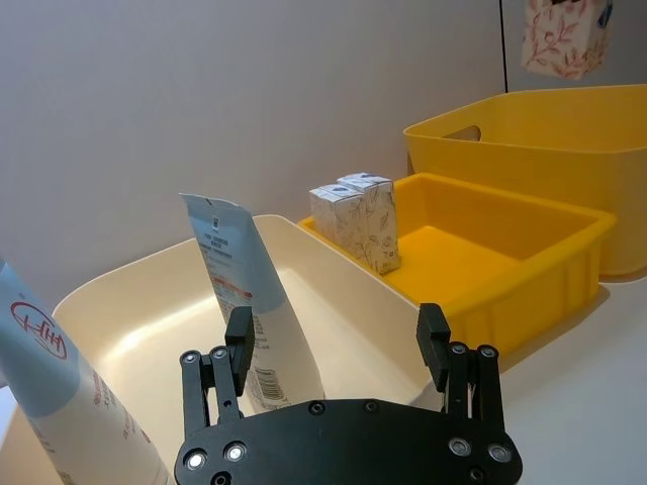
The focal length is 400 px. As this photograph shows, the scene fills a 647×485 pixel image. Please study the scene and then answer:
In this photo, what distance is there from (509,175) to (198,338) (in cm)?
34.6

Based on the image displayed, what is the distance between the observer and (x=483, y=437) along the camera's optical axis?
0.365ft

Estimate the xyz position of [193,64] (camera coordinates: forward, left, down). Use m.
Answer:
(0.407, 0.133, -0.186)

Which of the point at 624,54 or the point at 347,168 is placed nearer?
the point at 347,168

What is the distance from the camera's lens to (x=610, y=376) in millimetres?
255

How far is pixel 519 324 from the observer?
11.08 inches

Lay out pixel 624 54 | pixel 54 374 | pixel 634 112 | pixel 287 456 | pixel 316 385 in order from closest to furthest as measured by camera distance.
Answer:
pixel 287 456 → pixel 54 374 → pixel 316 385 → pixel 634 112 → pixel 624 54

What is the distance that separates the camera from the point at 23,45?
0.350 m

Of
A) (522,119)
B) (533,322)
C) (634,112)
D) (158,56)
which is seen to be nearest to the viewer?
(533,322)

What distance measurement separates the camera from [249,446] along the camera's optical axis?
0.367 feet

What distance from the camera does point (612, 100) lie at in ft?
1.468

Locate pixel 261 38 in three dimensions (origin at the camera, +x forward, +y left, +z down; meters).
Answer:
(0.424, 0.066, -0.221)

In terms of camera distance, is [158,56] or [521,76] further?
[521,76]

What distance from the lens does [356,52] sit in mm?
469

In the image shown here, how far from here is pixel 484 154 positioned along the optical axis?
0.383m

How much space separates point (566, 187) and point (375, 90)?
0.262 metres

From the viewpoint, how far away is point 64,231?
41.0 cm

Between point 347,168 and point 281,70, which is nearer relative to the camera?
point 281,70

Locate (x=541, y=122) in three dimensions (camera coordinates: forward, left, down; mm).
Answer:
(537, -298, -166)

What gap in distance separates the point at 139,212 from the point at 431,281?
12.57 inches

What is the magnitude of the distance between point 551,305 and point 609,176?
104 millimetres

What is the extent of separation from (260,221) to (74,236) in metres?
0.197

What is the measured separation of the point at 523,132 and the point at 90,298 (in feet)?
1.943
